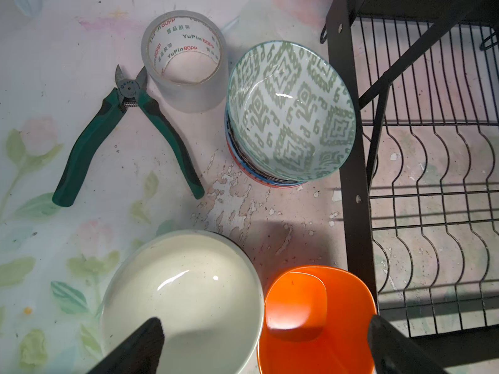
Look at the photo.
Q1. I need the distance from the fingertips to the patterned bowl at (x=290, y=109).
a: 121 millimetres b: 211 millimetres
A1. b

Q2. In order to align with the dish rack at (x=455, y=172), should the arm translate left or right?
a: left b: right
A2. b

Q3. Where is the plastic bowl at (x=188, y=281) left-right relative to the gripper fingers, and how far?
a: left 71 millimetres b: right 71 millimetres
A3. a

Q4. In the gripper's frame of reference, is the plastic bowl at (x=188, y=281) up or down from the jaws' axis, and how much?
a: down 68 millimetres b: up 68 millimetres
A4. a

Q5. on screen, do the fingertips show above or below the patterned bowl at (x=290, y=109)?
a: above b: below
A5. b

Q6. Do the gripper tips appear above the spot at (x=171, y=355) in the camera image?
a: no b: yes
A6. b

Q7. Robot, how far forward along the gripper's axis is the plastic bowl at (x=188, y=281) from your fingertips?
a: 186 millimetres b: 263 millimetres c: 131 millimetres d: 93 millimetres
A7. d

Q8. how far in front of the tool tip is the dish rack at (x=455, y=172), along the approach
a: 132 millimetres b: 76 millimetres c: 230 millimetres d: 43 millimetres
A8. c

